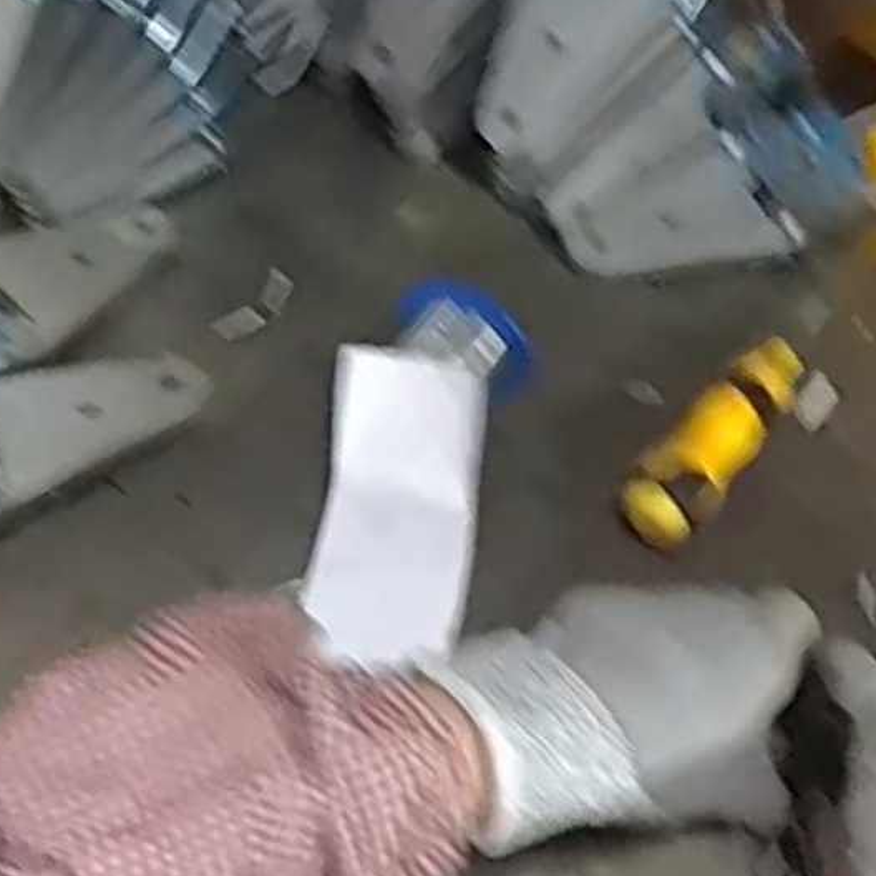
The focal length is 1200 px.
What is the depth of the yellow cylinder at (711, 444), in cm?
50.8
